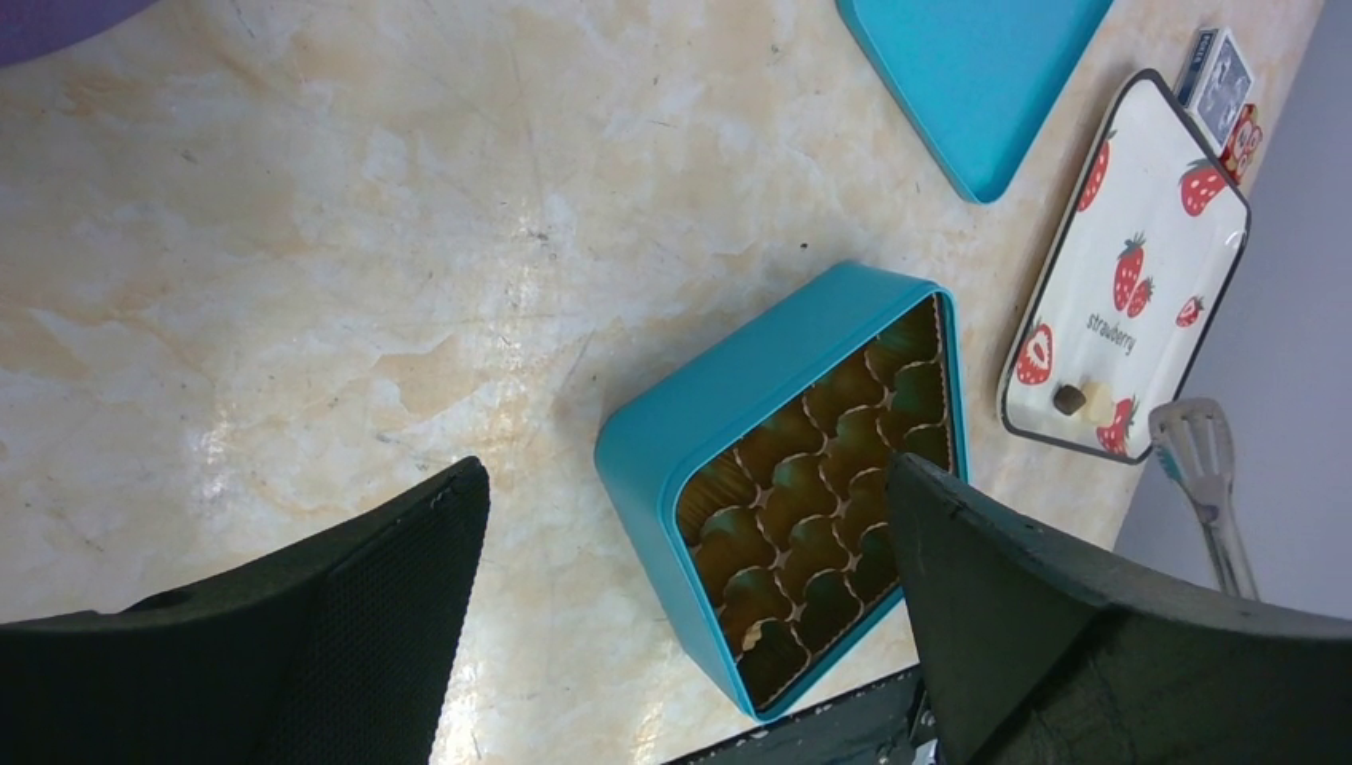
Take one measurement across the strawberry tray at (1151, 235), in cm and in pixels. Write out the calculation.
True size ≈ 27.3 cm
Edge pixels: (1067, 447), (1195, 128)
Size in the image = √((1195 − 1067)² + (447 − 128)²) = 344 px
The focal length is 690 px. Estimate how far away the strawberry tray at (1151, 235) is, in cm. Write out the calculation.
Distance from the camera = focal length × true size / size in the image = 690 × 27.3 / 344 = 54.8 cm
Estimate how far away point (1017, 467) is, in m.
0.569
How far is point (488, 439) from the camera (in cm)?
28.0
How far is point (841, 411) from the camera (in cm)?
33.1
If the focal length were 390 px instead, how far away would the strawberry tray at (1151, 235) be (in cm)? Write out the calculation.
Distance from the camera = focal length × true size / size in the image = 390 × 27.3 / 344 = 31.0 cm
